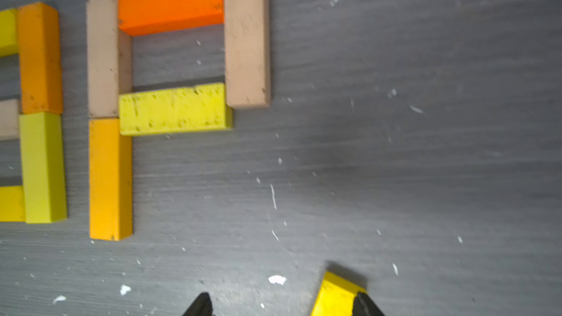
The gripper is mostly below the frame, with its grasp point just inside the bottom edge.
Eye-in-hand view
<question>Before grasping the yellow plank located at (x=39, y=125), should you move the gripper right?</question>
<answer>No.</answer>
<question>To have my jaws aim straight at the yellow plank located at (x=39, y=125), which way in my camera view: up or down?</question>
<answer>Up.</answer>
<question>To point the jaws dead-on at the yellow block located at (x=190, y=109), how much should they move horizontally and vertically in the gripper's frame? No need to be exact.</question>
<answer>Left 0.07 metres, up 0.04 metres.</answer>
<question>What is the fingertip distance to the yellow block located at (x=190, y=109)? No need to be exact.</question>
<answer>0.14 metres.</answer>
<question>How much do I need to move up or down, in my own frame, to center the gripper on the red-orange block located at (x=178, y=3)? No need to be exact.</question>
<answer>Up 0.11 metres.</answer>
